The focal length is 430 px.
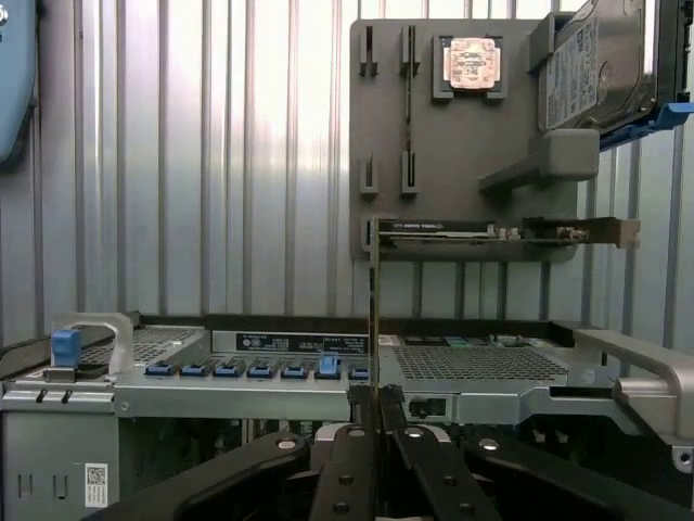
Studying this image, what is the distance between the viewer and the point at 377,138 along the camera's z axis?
1.250ft

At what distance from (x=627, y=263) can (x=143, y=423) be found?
1.388 ft

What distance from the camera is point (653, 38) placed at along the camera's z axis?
238mm

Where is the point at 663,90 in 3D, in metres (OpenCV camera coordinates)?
(0.178, -0.099, 0.238)

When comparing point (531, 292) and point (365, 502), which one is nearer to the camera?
point (365, 502)

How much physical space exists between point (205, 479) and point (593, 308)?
405 millimetres

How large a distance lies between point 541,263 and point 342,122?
0.741ft

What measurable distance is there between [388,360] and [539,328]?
167mm

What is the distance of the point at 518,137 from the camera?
381 mm

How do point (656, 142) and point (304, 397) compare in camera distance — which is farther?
point (656, 142)

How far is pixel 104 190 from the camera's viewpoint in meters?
0.393

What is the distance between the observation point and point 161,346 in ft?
1.059

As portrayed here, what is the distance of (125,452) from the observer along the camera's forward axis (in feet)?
0.812

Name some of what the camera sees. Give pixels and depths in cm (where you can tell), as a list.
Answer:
- ram (375, 316)
- holder tray (457, 164): 38.2 cm

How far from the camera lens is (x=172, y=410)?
0.233 meters

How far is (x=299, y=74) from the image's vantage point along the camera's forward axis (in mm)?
388

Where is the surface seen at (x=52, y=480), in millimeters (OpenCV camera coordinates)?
(-167, 122, 240)

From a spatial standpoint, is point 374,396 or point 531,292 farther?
point 531,292
